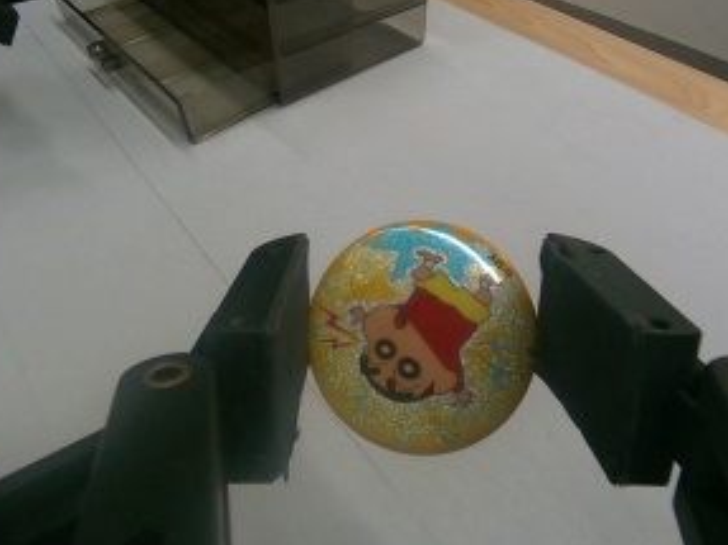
The width of the round cartoon badge at (x=419, y=305) is thirty-five millimetres.
